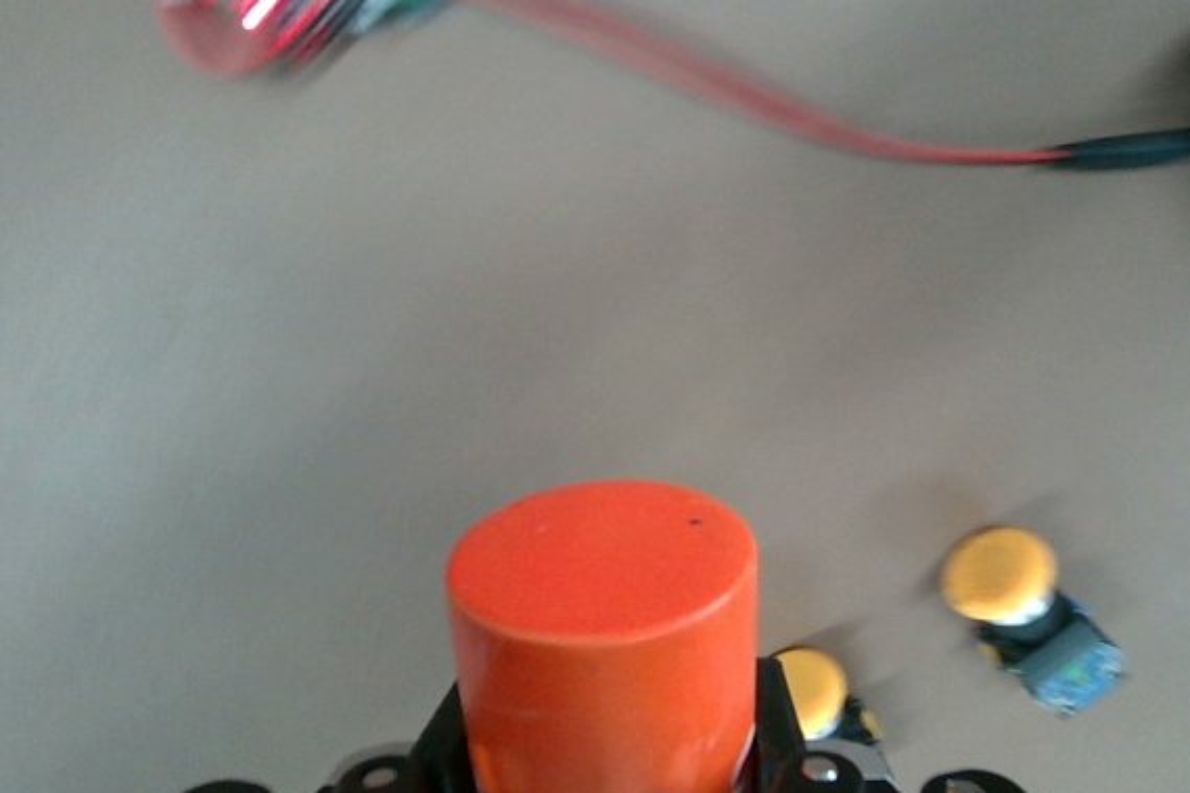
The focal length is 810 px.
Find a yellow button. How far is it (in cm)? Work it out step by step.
Pixel: (1000, 572)
Edges: (942, 574), (1057, 574)
Size in the image = 1057 - 942 = 115 px
Actual size ≈ 4.0 cm
Distance = focal length × actual size / size in the image = 810 × 4.0 / 115 = 28.2 cm
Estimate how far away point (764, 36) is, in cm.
23.3
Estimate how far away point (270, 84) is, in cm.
22.0
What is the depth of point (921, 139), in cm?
25.0
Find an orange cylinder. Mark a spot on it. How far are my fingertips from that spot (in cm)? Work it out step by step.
Where the fingertips would meet: at (624, 700), depth ≈ 16.4 cm
Orange cylinder: at (601, 599), depth ≈ 10.4 cm
Ahead = object depth - fingertip depth = 10.4 - 16.4 = -6.0 cm
Right of the fingertips ≈ 0.1 cm
Down from the fingertips ≈ -3.6 cm
Total distance = √(ahead² + right² + down²) = √((-6.0)² + 0.1² + (-3.6)²) = 7.0 cm
